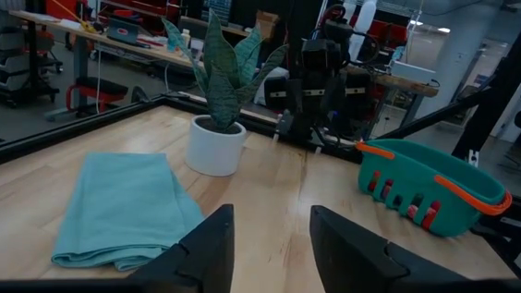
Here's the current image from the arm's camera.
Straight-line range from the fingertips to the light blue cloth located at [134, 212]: 11 in.
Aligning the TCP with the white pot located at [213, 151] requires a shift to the left.
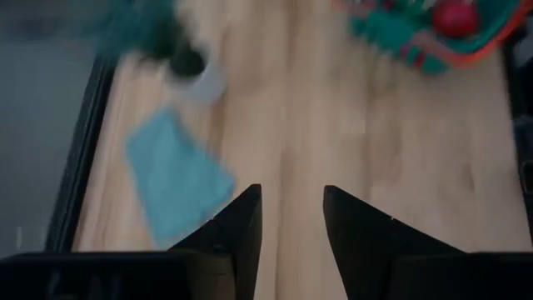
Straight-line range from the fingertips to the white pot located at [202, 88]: 15 in.
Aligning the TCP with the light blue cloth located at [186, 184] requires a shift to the left.
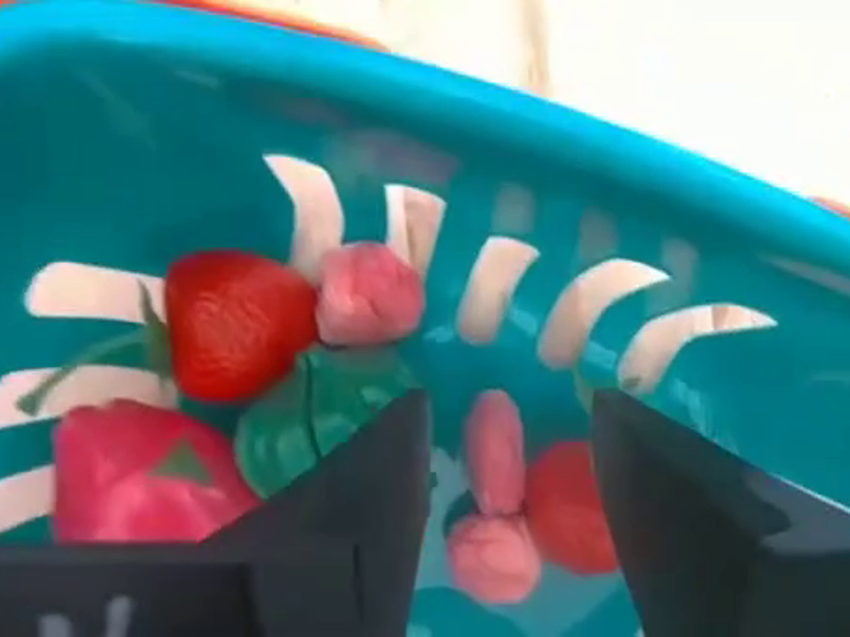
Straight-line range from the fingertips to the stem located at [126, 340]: 4 in.
